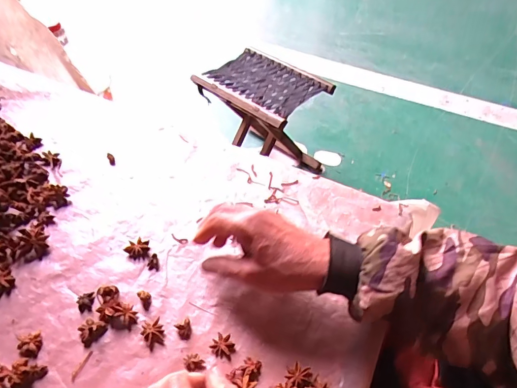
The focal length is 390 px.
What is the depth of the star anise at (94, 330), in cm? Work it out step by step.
Endpoints: (107, 324), (84, 347)
Physical size ≈ 3.2 cm
Size in the image = √((107 - 84)² + (347 - 324)²) = 33 px
Distance from the camera = focal length × physical size / size in the image = 390 × 3.2 / 33 = 37.8 cm
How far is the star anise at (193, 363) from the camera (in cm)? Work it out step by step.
Endpoints: (183, 362), (205, 362)
Physical size ≈ 2.1 cm
Size in the image = 205 - 183 = 22 px
Distance from the camera = focal length × physical size / size in the image = 390 × 2.1 / 22 = 37.2 cm
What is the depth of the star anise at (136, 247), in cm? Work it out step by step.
Endpoints: (123, 249), (150, 249)
Physical size ≈ 3.1 cm
Size in the image = 150 - 123 = 27 px
Distance from the camera = focal length × physical size / size in the image = 390 × 3.1 / 27 = 44.8 cm
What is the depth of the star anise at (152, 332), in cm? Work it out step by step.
Endpoints: (157, 317), (157, 343)
Physical size ≈ 2.7 cm
Size in the image = 343 - 317 = 26 px
Distance from the camera = focal length × physical size / size in the image = 390 × 2.7 / 26 = 40.5 cm
